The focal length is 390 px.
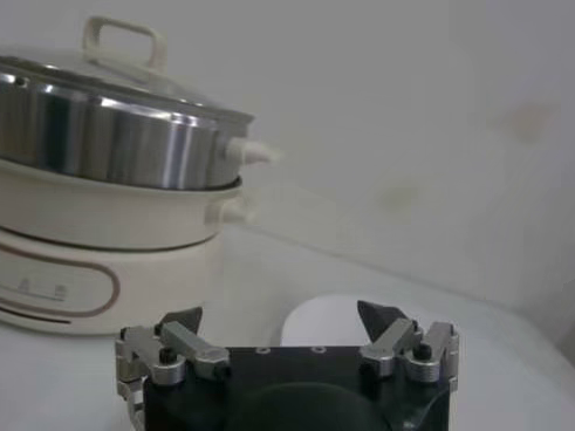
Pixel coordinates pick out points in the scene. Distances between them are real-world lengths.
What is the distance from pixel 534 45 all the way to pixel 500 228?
0.304 metres

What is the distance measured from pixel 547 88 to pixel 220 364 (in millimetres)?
730

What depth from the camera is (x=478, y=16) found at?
645 millimetres

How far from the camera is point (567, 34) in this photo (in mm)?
637

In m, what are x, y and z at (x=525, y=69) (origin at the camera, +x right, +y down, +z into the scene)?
(0.387, -0.237, 0.653)

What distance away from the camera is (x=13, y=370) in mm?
285

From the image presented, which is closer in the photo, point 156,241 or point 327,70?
point 156,241

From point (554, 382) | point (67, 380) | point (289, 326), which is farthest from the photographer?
point (554, 382)

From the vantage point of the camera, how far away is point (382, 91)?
2.245 feet

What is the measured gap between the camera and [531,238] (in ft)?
2.304

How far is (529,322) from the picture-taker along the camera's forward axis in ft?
2.253

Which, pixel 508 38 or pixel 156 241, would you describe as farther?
pixel 508 38

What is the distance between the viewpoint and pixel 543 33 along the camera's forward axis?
64.0 cm

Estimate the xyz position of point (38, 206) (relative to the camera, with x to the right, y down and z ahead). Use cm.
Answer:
(-19.0, -0.7, 28.1)

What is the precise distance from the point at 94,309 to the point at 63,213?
9.0 centimetres

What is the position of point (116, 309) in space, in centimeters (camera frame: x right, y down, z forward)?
(-15.1, 8.3, 32.8)

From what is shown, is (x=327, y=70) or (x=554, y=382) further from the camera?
(x=327, y=70)

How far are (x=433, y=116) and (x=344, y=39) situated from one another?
0.203 metres

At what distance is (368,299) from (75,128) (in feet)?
1.515

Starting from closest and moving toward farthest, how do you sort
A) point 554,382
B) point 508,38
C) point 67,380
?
point 67,380 → point 554,382 → point 508,38

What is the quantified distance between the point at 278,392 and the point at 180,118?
23.4 cm

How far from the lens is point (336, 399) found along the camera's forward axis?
0.130 meters

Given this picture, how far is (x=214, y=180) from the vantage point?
36.2cm
